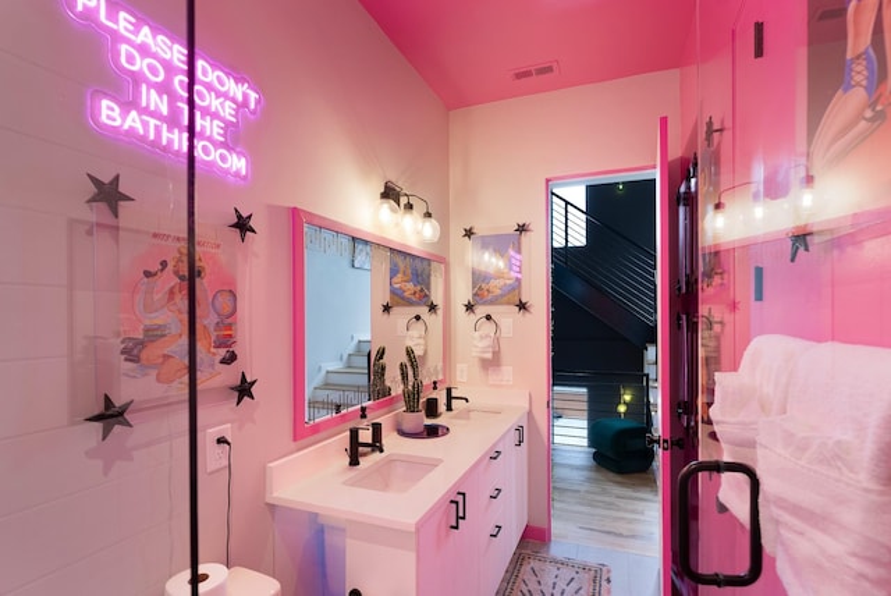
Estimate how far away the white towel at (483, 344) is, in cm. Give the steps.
Edges: (485, 331), (485, 360)
True size ≈ 19.9 cm
Size in the image = 360 - 331 = 29 px
Focal length ≈ 410 px
Depth = focal length · true size / size in the image = 410 · 19.9 / 29 = 281.3 cm
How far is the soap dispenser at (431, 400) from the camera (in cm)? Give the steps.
Edges: (432, 380), (436, 418)
True size ≈ 22.9 cm
Size in the image = √((436 - 432)² + (418 - 380)²) = 38 px
Depth = focal length · true size / size in the image = 410 · 22.9 / 38 = 247.1 cm
